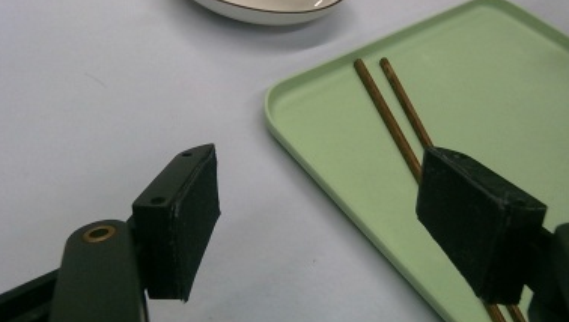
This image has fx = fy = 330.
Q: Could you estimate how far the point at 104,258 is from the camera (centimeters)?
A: 6.3 cm
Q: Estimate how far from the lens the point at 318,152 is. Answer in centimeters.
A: 21.7 cm
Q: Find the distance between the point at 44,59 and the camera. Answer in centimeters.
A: 22.8 cm
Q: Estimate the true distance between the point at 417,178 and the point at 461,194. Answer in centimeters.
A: 14.2 cm
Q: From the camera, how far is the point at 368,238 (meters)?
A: 0.190 m
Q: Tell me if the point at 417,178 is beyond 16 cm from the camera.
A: Yep
